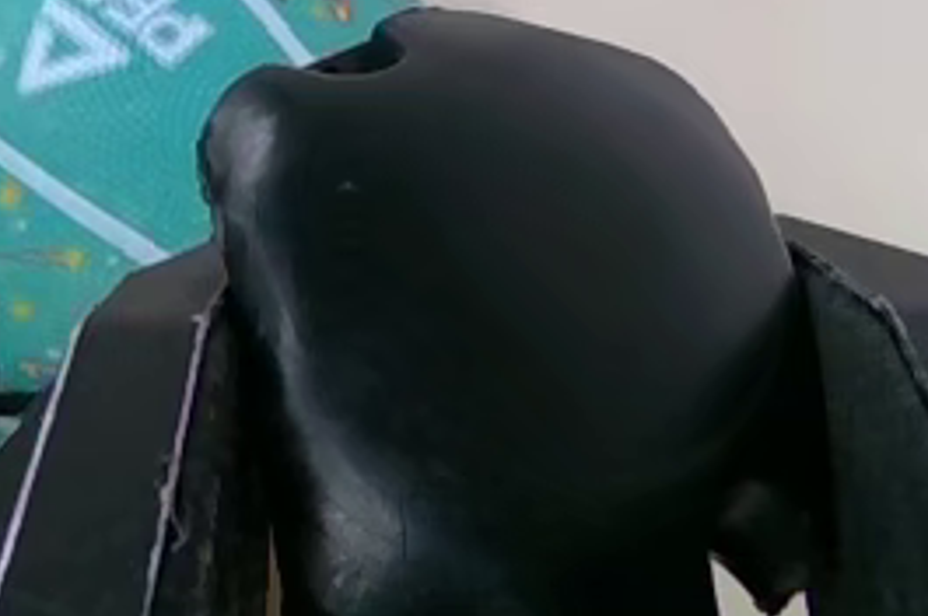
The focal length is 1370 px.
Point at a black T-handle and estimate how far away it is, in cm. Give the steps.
Location: (485, 348)
Edge pixels: (261, 399), (795, 303)
Size in the image = sqrt((795 - 261)^2 + (399 - 303)^2) = 543 px
Real size ≈ 3.3 cm
Depth = focal length * real size / size in the image = 1370 * 3.3 / 543 = 8.3 cm
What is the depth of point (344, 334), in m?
0.077
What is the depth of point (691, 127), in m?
0.092
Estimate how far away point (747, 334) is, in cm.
8.1
